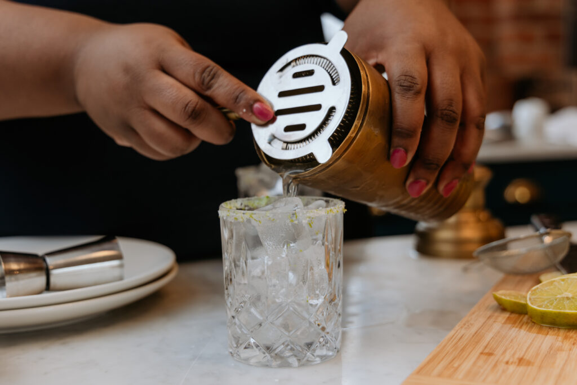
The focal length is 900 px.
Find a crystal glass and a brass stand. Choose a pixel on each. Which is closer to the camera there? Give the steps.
Crystal glass: pixel (283, 279), depth ≈ 55.4 cm
Brass stand: pixel (462, 225), depth ≈ 81.8 cm
Compare the depths: 55.4 < 81.8
Answer: crystal glass
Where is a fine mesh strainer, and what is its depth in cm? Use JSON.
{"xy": [526, 252], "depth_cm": 67.3}
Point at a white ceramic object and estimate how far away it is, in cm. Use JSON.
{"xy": [529, 119], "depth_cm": 166.1}
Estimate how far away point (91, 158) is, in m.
0.859
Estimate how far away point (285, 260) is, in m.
0.550
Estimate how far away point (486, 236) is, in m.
0.816
